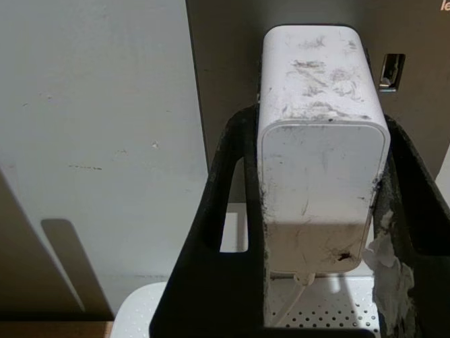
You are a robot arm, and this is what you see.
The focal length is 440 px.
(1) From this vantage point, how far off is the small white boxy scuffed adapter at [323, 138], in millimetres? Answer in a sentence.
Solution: The small white boxy scuffed adapter at [323, 138] appears at a camera distance of 101 millimetres.
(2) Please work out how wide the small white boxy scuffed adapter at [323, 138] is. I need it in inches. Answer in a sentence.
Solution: The estimated width of the small white boxy scuffed adapter at [323, 138] is 1.2 inches.
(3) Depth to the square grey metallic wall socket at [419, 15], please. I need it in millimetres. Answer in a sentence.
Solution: The square grey metallic wall socket at [419, 15] sits 123 millimetres from the camera.
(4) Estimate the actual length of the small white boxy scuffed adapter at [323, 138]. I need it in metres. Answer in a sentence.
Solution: End to end, the small white boxy scuffed adapter at [323, 138] spans about 0.070 metres.
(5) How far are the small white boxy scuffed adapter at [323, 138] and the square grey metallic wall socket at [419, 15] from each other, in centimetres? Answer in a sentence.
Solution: The vector from the small white boxy scuffed adapter at [323, 138] to the square grey metallic wall socket at [419, 15] has a length of 5.1 centimetres.
